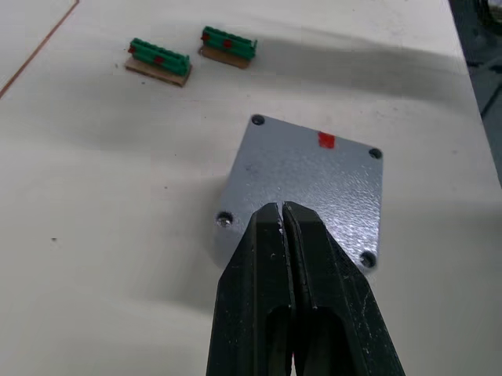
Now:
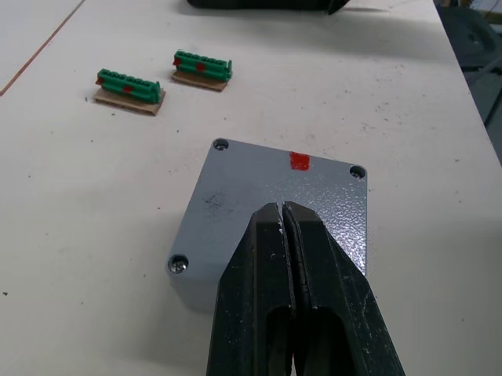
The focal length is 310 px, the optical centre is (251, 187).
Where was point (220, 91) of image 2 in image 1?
[244, 68]
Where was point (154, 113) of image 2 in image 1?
[181, 85]
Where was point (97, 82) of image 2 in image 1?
[129, 51]
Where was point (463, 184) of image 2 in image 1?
[459, 173]
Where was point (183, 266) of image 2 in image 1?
[227, 221]
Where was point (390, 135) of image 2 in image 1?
[398, 123]
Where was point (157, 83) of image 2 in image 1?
[187, 56]
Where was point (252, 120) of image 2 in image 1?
[273, 99]
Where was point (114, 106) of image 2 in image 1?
[143, 75]
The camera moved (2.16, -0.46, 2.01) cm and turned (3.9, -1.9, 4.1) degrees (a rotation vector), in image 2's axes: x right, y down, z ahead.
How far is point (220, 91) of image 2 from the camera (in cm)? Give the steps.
Match in image 1: (244, 68)
Lens distortion: small
Corrected for the turn = (244, 68) rotated by (-3.9, 1.9, -4.1) degrees = (247, 92)
Disparity in x = 247 - 220 = 27 px
Pixels from centre = 247 - 251 = -4 px
Depth = (focal length · move right - pixels from centre · move ahead) / disparity = (310 · 2.16 - (-4) · 2.01) / 27 = (669.6 - (-8.04)) / 27 = 677.64 / 27 = 25.1 cm
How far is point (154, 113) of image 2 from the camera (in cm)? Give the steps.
Match in image 1: (181, 85)
Lens distortion: small
Corrected for the turn = (181, 85) rotated by (-3.9, 1.9, -4.1) degrees = (187, 113)
Disparity in x = 187 - 154 = 33 px
Pixels from centre = 187 - 251 = -64 px
Depth = (focal length · move right - pixels from centre · move ahead) / disparity = (310 · 2.16 - (-64) · 2.01) / 33 = (669.6 - (-128.64)) / 33 = 798.24 / 33 = 24.2 cm
